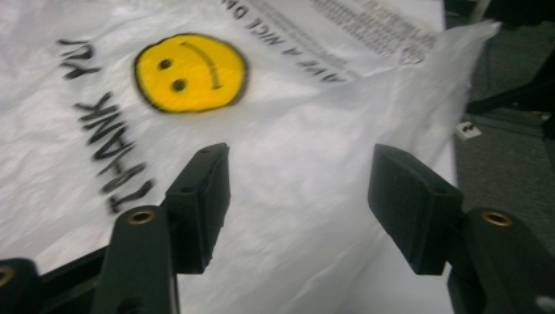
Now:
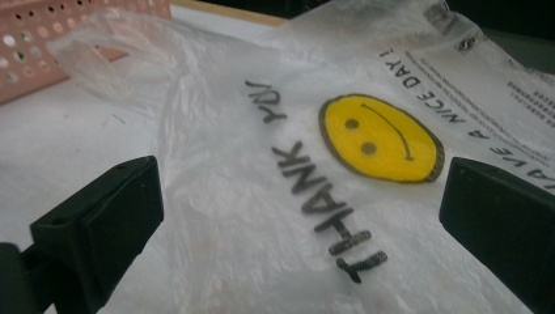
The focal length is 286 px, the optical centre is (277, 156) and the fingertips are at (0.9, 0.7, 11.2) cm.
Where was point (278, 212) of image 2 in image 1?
[64, 167]
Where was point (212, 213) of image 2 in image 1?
out of view
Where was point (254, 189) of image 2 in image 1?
[40, 149]
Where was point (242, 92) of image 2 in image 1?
[54, 52]
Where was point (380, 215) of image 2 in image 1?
[167, 145]
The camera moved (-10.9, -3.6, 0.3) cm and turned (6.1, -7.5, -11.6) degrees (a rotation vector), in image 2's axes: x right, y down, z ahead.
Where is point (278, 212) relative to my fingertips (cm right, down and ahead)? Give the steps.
In image 1: (64, 167)
Lens distortion: small
Without the rotation = (64, 167) rotated by (-6.1, 7.5, 11.6) degrees = (116, 159)
Disparity in x = 116 − 278 = -162 px
Pixels from centre = 116 − 277 = -161 px
Depth = (focal length × move right − pixels from centre × move ahead) ÷ disparity = (286 × (-10.9) − (-161) × 0.3) ÷ (-162) = (-3117.4 − (-48.3)) ÷ (-162) = -3069.1 ÷ (-162) = 18.9 cm
Right of the camera = (x − centre x) × depth ÷ focal length = (278 − 277) × 18.9 ÷ 286 = 0.1 cm
Down from the camera = (y − centre y) × depth ÷ focal length = (212 − 156) × 18.9 ÷ 286 = 3.7 cm
Offset = (right, down, depth) − fingertips = (0.1, 3.7, 18.9) − (0.9, 0.7, 11.2) = (-0.8, 3.0, 7.7) cm
Would closing now pinch that exact spot? no
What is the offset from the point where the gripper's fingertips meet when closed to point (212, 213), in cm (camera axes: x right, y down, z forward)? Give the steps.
In image 1: out of view, so can't triangulate
Depth ≈ 18.5 cm
Right of the camera = (x − centre x) × depth ÷ focal length = (212 − 277) × 18.5 ÷ 286 = -4.2 cm
Down from the camera = (y − centre y) × depth ÷ focal length = (213 − 156) × 18.5 ÷ 286 = 3.7 cm
Offset = (right, down, depth) − fingertips = (-4.2, 3.7, 18.5) − (0.9, 0.7, 11.2) = (-5.1, 3.0, 7.3) cm
Would closing now pinch that exact spot? no
